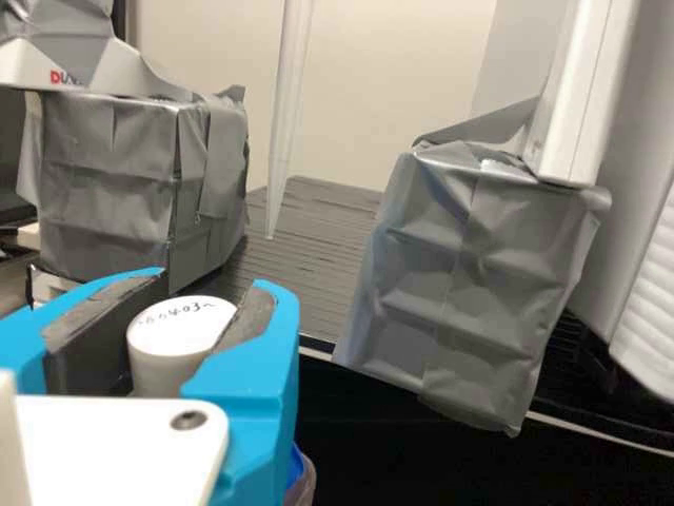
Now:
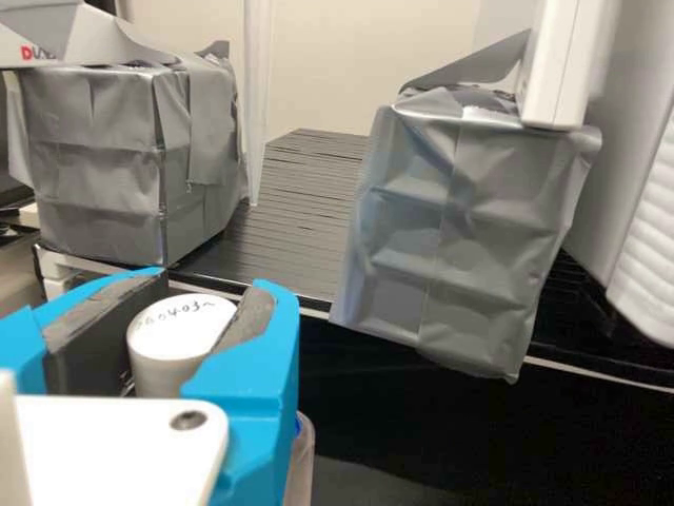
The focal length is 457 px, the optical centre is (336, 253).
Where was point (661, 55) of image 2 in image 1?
[664, 128]
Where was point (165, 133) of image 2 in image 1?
[183, 164]
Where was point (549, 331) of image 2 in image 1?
[549, 387]
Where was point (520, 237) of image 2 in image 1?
[530, 287]
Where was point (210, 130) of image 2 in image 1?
[223, 166]
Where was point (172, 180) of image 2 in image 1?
[183, 210]
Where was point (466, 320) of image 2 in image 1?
[471, 368]
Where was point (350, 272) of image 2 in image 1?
[357, 312]
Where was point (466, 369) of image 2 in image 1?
[467, 420]
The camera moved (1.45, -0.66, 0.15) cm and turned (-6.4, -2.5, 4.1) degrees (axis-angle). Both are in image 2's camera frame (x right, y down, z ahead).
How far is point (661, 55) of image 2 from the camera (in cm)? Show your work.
Same point in image 1: (664, 128)
Lens distortion: small
With the camera's turn undone = (664, 128) rotated by (6.4, 2.5, -4.1) degrees = (697, 40)
Disparity in x = 697 − 661 = 36 px
Pixels from centre = 697 − 336 = 361 px
Depth = (focal length × move right − pixels from centre × move ahead) / disparity = (457 × 1.45 − 361 × 0.15) / 36 = (662.65 − 54.15) / 36 = 608.5 / 36 = 16.9 cm
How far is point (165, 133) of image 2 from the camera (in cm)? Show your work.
Same point in image 1: (183, 164)
Lens distortion: small
With the camera's turn undone = (183, 164) rotated by (6.4, 2.5, -4.1) degrees = (193, 122)
Disparity in x = 193 − 165 = 28 px
Pixels from centre = 193 − 336 = -143 px
Depth = (focal length × move right − pixels from centre × move ahead) / disparity = (457 × 1.45 − (-143) × 0.15) / 28 = (662.65 − (-21.45)) / 28 = 684.1 / 28 = 24.4 cm
